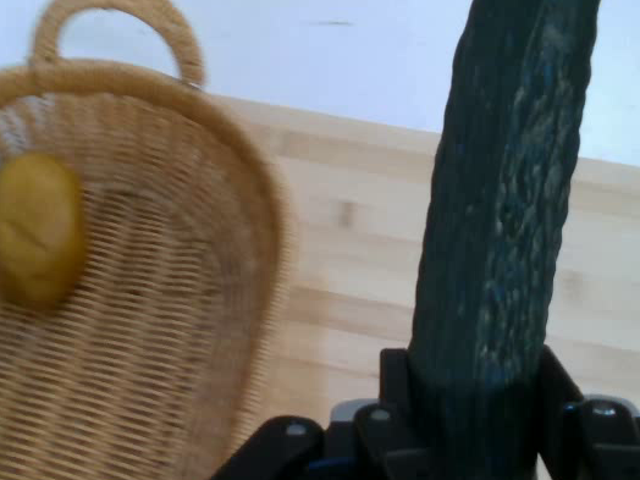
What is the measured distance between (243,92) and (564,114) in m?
0.42

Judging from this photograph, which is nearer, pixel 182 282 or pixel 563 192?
pixel 563 192

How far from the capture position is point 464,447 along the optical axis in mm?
156

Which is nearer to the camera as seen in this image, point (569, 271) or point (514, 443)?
point (514, 443)

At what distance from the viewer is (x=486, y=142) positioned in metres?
0.15

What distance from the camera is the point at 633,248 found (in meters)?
0.48

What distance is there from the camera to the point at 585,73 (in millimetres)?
152

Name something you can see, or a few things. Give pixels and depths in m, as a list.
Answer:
- yellow-brown potato (36, 230): 0.410 m
- dark green cucumber (501, 213): 0.151 m

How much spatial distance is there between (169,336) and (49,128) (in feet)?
0.52

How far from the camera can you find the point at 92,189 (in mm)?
485

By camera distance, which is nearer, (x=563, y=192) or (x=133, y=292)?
(x=563, y=192)

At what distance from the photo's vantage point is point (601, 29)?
592 millimetres

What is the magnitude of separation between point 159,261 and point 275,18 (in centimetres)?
23.4

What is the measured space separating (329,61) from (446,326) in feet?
1.43

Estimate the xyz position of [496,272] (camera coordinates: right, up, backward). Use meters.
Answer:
(0.037, -0.007, -0.152)

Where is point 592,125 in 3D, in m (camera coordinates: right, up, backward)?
(0.199, 0.084, -0.544)

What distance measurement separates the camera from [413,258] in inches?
18.84

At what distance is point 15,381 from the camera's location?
0.42m
